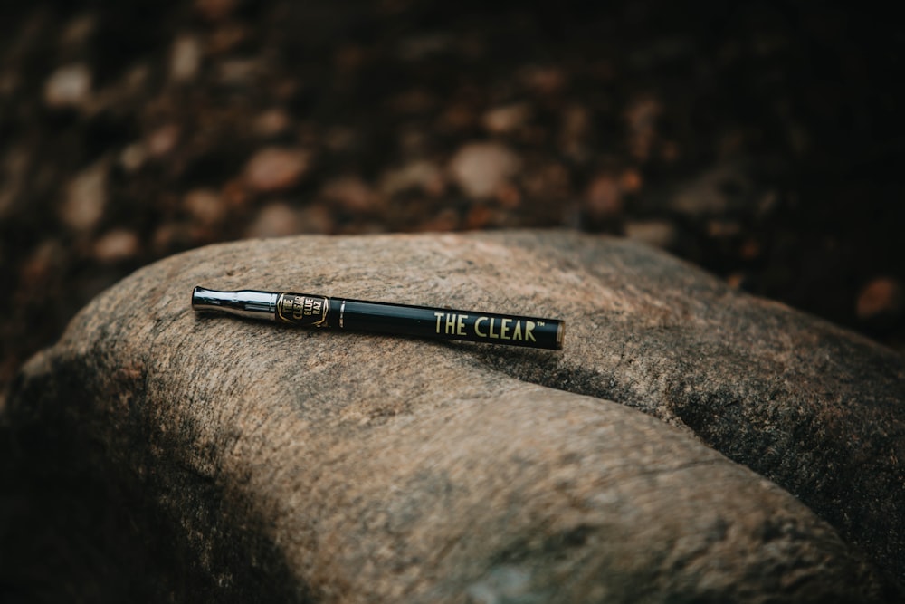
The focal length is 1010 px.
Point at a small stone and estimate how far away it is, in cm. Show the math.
Pixel: (483, 168)
Opposite edges: (452, 175), (519, 160)
Size in pixels = √((519 − 452)² + (175 − 160)²) = 69 px
Actual size ≈ 3.9 cm
Depth = focal length × actual size / size in pixels = 1010 × 3.9 / 69 = 57.1 cm
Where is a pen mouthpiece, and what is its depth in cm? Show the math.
Pixel: (236, 302)
Opposite edges: (192, 298), (276, 306)
Size in pixels = √((276 − 192)² + (306 − 298)²) = 84 px
Actual size ≈ 2.9 cm
Depth = focal length × actual size / size in pixels = 1010 × 2.9 / 84 = 34.9 cm
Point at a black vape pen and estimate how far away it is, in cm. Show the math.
Pixel: (382, 317)
Opposite edges: (192, 298), (561, 336)
Size in pixels = √((561 − 192)² + (336 − 298)²) = 371 px
Actual size ≈ 12.5 cm
Depth = focal length × actual size / size in pixels = 1010 × 12.5 / 371 = 34.0 cm
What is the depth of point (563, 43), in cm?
59.1
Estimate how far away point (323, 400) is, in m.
0.317
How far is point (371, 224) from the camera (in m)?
0.565
